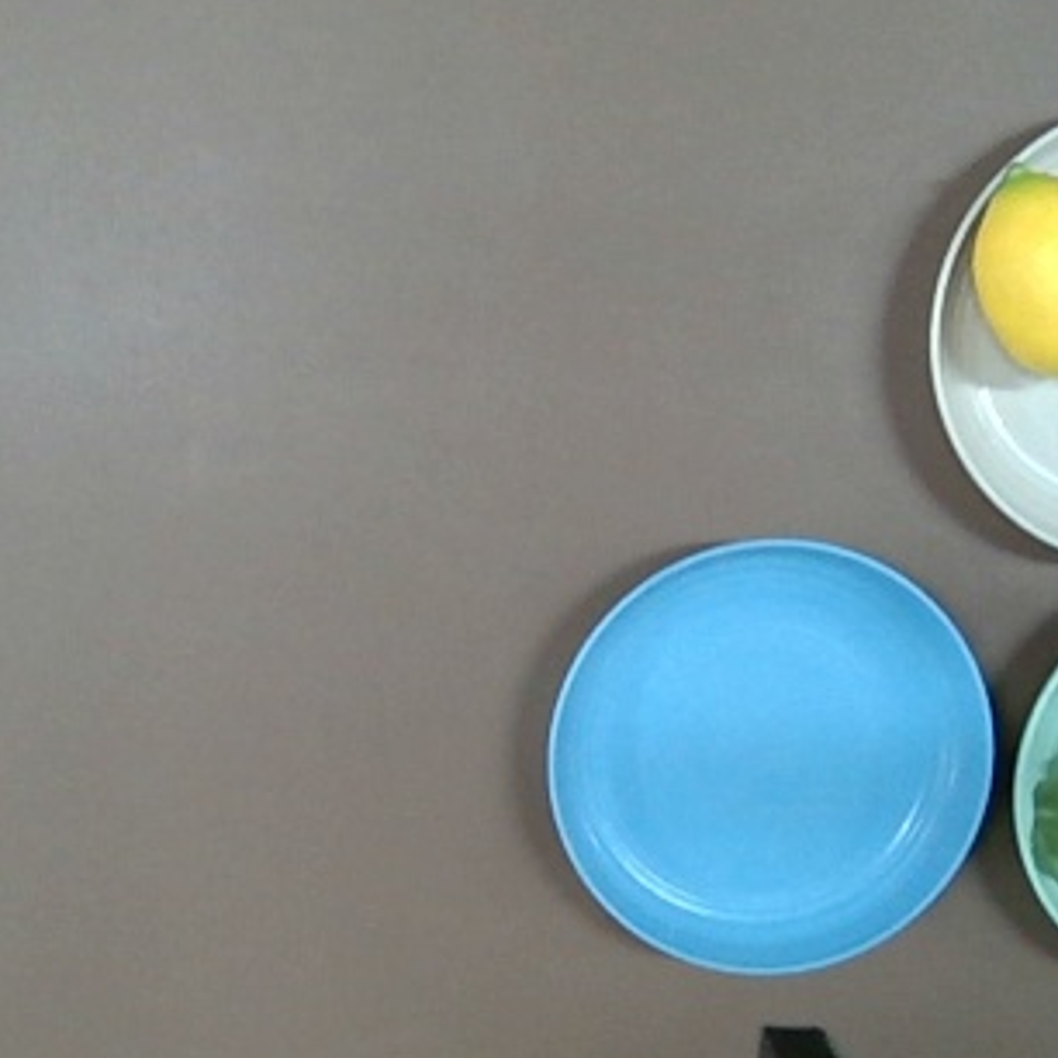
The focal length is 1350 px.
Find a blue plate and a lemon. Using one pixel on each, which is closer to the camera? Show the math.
Blue plate: pixel (772, 724), depth ≈ 60.7 cm
Lemon: pixel (1056, 257), depth ≈ 52.6 cm
Comparison: 52.6 < 60.7
Closer to the camera: lemon
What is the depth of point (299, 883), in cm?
62.6
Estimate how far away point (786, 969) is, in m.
0.606
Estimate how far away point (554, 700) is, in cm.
61.4
